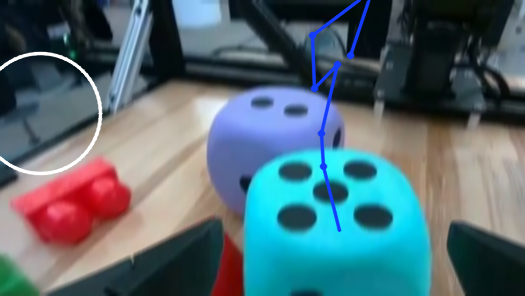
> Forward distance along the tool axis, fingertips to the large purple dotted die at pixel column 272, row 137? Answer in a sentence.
I'd say 0.102 metres.
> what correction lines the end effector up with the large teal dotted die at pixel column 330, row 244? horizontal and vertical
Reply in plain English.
Needs 0.001 metres left and 0.013 metres down to point at the large teal dotted die at pixel column 330, row 244.
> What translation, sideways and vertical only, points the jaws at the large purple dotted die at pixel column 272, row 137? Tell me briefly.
Roughly 0.032 metres left and 0.008 metres up.
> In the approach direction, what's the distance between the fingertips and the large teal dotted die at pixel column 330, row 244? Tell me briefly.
0.012 metres.
